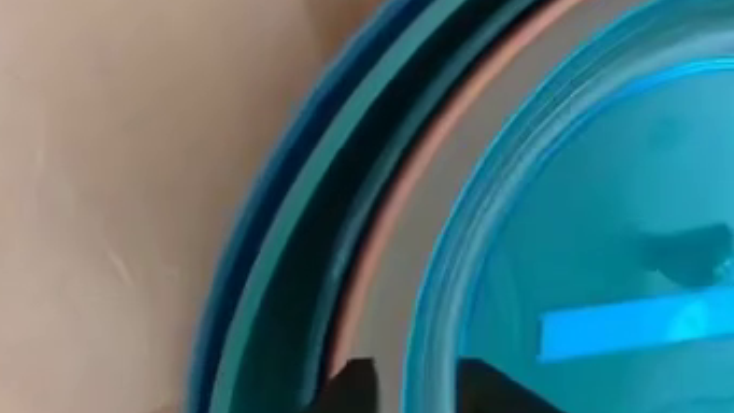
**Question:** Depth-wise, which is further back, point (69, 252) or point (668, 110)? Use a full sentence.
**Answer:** Seen from the camera, of point (69, 252) and point (668, 110) the further one is point (668, 110).

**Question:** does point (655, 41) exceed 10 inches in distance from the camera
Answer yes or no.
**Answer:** No

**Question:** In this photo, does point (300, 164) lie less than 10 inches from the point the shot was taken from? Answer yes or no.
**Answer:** Yes

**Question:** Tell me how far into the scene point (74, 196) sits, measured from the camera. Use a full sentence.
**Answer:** In this image, the depth of point (74, 196) is roughly 5.5 inches.

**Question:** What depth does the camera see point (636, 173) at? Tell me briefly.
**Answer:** Point (636, 173) lies at roughly 6.6 inches from the camera.

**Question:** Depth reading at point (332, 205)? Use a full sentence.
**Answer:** From the look of it, point (332, 205) is 5.1 inches from the camera.

